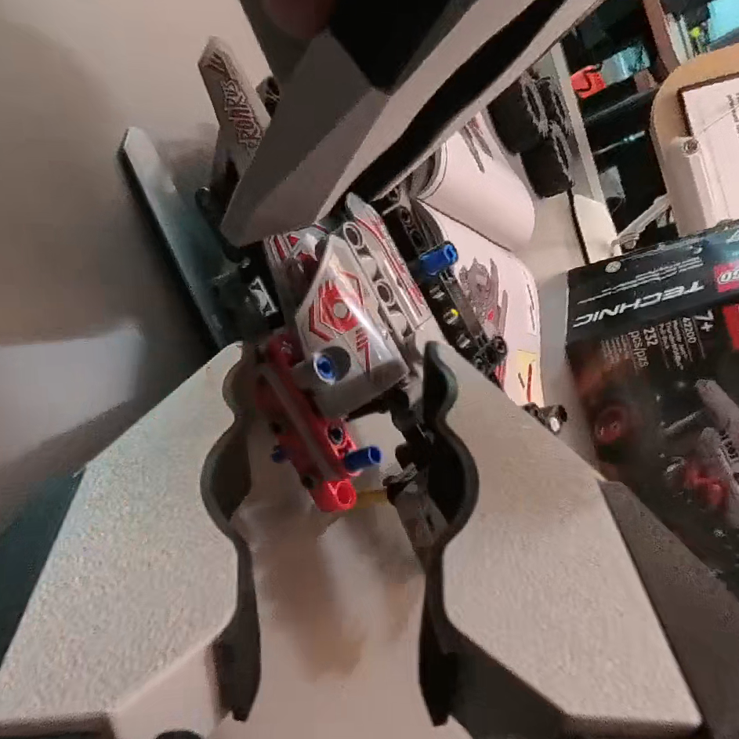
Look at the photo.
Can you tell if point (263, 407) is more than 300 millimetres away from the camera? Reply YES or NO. NO.
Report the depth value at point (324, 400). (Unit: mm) 147 millimetres.
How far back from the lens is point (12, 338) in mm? 135 millimetres.
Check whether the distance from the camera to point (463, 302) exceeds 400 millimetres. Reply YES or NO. NO.
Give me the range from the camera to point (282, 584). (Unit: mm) 181 millimetres.
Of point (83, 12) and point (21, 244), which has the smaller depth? Point (21, 244).
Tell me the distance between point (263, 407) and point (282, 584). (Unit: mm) 59 millimetres.
